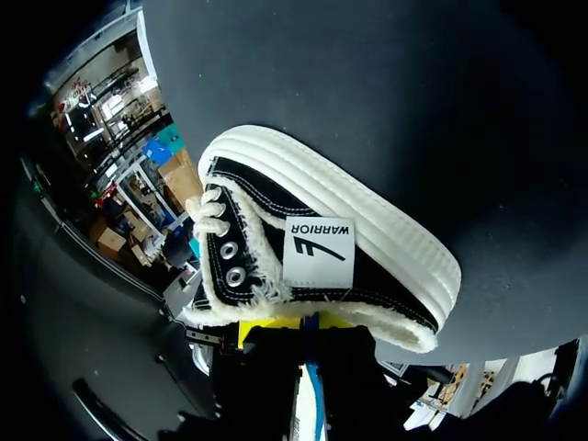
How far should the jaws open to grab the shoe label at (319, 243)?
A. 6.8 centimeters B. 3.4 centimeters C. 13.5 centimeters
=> B
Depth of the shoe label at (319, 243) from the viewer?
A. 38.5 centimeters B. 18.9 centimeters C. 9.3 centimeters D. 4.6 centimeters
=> C
